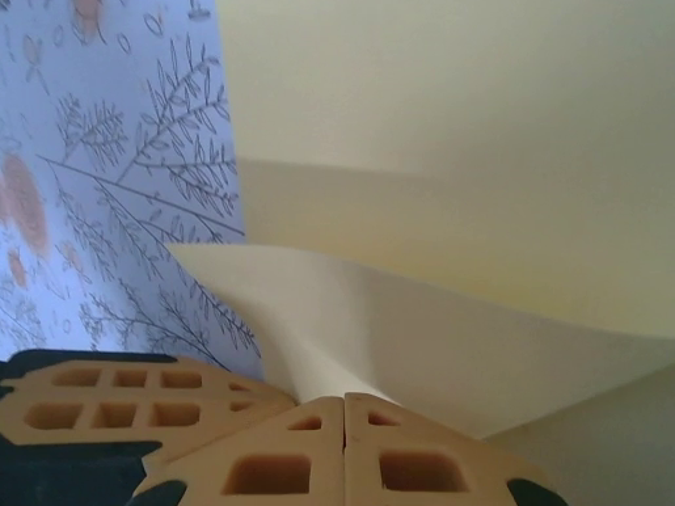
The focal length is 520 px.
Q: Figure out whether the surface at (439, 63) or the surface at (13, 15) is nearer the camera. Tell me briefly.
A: The surface at (439, 63), I think.
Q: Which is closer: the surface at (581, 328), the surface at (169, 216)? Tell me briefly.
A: The closer one is the surface at (581, 328).
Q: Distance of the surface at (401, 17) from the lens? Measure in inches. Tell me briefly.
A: I'd estimate 3.0 inches.
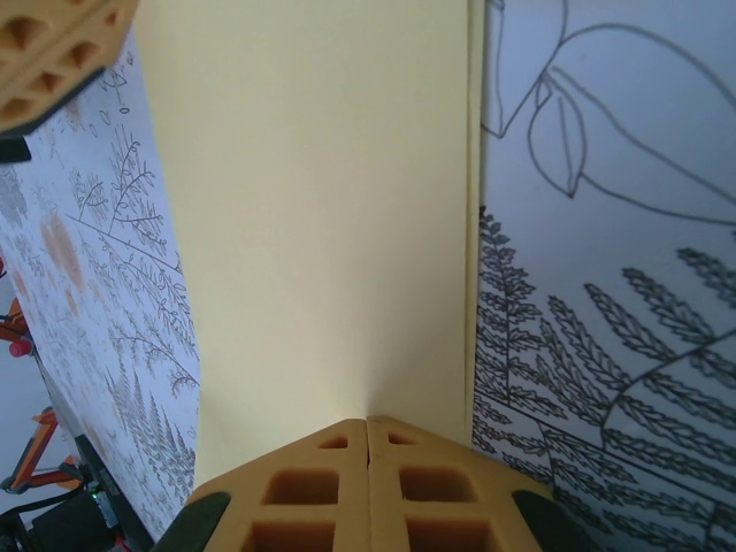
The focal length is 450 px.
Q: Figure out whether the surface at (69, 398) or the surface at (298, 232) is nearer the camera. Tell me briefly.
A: The surface at (298, 232), I think.
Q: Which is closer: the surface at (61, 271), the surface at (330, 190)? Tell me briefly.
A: The closer one is the surface at (330, 190).
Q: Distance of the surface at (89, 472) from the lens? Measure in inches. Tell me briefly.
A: I'd estimate 19.4 inches.
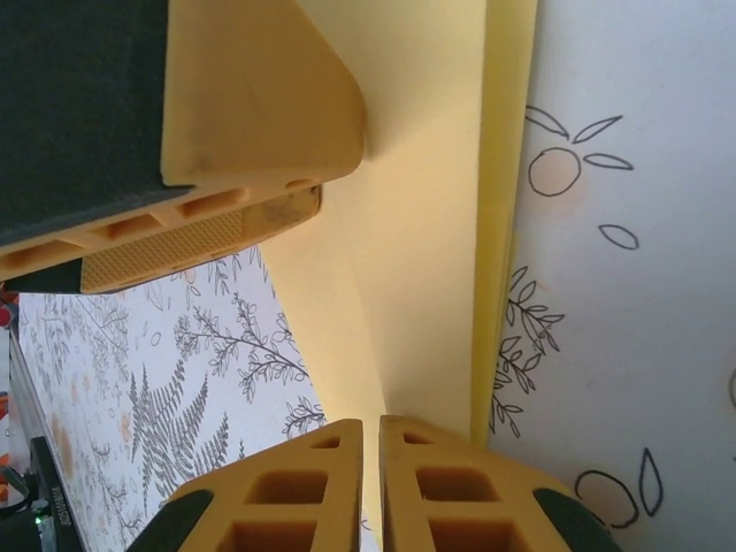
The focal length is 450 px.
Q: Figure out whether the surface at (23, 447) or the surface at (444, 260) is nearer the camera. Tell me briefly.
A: The surface at (444, 260), I think.
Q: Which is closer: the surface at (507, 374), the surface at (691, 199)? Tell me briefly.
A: The closer one is the surface at (691, 199).
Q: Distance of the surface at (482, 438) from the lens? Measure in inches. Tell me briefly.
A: I'd estimate 3.3 inches.
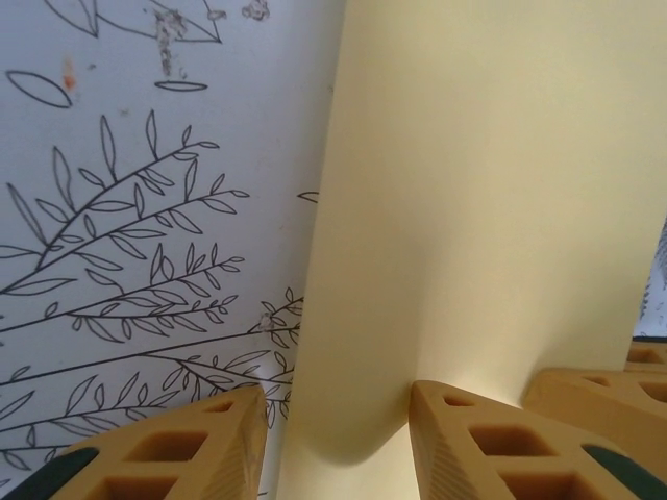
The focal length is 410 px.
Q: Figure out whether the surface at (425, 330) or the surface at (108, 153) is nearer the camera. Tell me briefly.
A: The surface at (108, 153), I think.
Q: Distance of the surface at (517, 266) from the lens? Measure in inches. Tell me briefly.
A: I'd estimate 3.9 inches.
